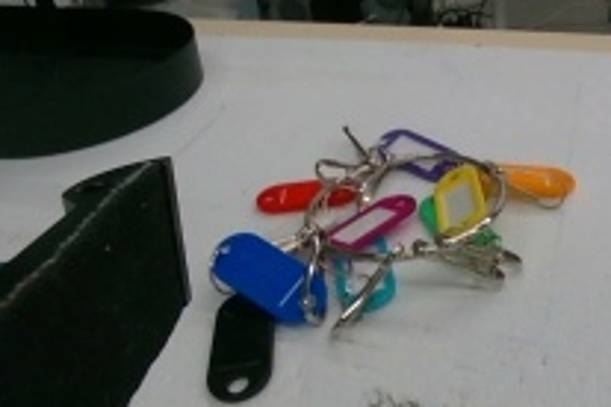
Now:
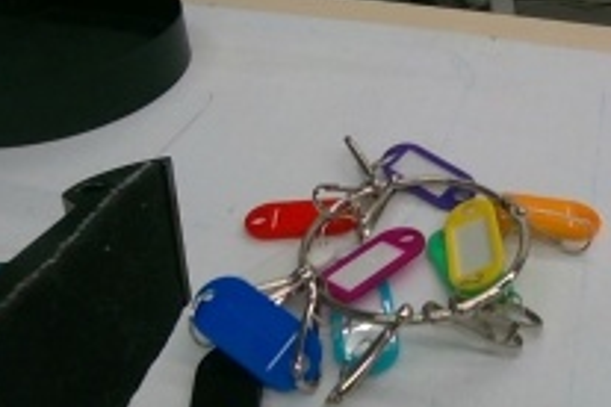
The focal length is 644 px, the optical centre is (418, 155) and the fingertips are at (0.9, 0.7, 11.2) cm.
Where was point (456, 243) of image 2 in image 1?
[443, 203]
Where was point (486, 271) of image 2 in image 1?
[469, 219]
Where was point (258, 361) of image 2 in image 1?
[271, 300]
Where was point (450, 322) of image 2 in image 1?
[438, 258]
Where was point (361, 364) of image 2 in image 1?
[360, 295]
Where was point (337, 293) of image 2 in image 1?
[339, 245]
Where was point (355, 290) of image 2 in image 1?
[355, 243]
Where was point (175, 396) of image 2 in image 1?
[200, 335]
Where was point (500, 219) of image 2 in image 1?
[482, 181]
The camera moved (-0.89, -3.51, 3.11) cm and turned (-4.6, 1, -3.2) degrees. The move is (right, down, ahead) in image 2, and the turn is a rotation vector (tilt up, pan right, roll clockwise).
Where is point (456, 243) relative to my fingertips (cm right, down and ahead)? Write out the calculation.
Match in image 1: (443, 203)
Lens distortion: small
With the camera's turn undone = (443, 203) rotated by (4.6, -1, 3.2) degrees = (430, 152)
Shift in y = 152 − 243 = -91 px
Pixels from centre = 152 − 155 = -3 px
Depth = (focal length × move down − pixels from centre × move ahead) / shift = (644 × (-3.51) − (-3) × 3.11) / (-91) = (-2260.44 − (-9.33)) / (-91) = -2251.11 / (-91) = 24.7 cm
Right of the camera = (x − centre x) × depth / focal length = (456 − 418) × 24.7 / 644 = 1.5 cm
Down from the camera = (y − centre y) × depth / focal length = (243 − 155) × 24.7 / 644 = 3.4 cm
Offset = (right, down, depth) − fingertips = (1.5, 3.4, 24.7) − (0.9, 0.7, 11.2) = (0.6, 2.7, 13.5) cm
Between the fingers? no
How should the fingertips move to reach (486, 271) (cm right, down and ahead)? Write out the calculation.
Match in image 1: (469, 219)
Lens distortion: small
With the camera's turn undone = (469, 219) rotated by (4.6, -1, 3.2) degrees = (455, 169)
Shift in y = 169 − 271 = -102 px
Pixels from centre = 169 − 155 = 14 px
Depth = (focal length × move down − pixels from centre × move ahead) / shift = (644 × (-3.51) − 14 × 3.11) / (-102) = (-2260.44 − 43.54) / (-102) = -2303.98 / (-102) = 22.6 cm
Right of the camera = (x − centre x) × depth / focal length = (486 − 418) × 22.6 / 644 = 2.4 cm
Down from the camera = (y − centre y) × depth / focal length = (271 − 155) × 22.6 / 644 = 4.1 cm
Offset = (right, down, depth) − fingertips = (2.4, 4.1, 22.6) − (0.9, 0.7, 11.2) = (1.5, 3.4, 11.4) cm
Between the fingers? no
